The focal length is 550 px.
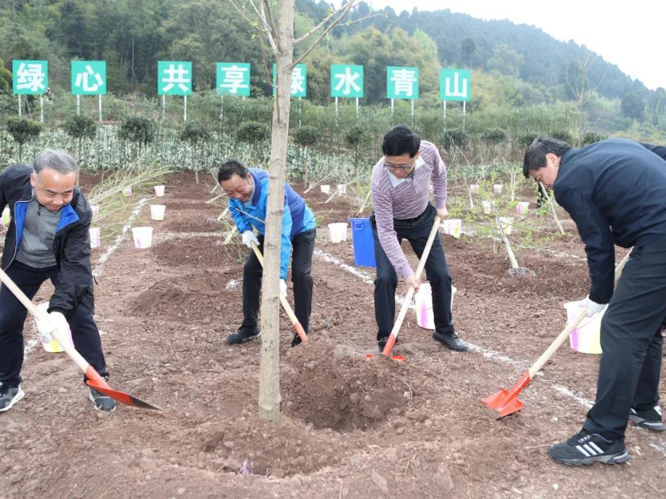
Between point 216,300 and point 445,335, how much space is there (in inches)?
82.9

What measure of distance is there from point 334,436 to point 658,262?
167 centimetres

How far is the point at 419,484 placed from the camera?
2.21 m

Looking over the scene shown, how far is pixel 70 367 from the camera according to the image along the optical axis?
3.67 metres

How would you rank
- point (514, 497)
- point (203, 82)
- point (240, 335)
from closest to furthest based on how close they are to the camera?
point (514, 497) → point (240, 335) → point (203, 82)

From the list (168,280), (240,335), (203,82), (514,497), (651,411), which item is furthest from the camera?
(203,82)

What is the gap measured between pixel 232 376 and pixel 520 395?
67.8 inches

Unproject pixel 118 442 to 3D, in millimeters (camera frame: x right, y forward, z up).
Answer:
(-972, 2503, -878)

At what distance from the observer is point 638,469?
247 cm

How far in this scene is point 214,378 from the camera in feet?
11.2

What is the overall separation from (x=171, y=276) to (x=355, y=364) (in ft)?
10.9

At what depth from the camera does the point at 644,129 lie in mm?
30577

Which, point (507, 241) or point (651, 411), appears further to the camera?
point (507, 241)

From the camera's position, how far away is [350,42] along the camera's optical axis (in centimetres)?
4210

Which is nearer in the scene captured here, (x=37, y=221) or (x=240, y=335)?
(x=37, y=221)

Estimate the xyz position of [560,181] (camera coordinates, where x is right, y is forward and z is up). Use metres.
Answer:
(1.01, 2.46, 0.30)

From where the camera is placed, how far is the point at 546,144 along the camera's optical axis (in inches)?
103

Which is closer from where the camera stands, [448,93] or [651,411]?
[651,411]

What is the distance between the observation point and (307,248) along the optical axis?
398 cm

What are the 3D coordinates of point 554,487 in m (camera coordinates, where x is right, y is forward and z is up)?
(0.93, 2.33, -1.00)

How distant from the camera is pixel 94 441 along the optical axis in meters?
2.53

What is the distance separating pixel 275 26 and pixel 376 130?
15822mm

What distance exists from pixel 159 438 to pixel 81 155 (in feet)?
53.6
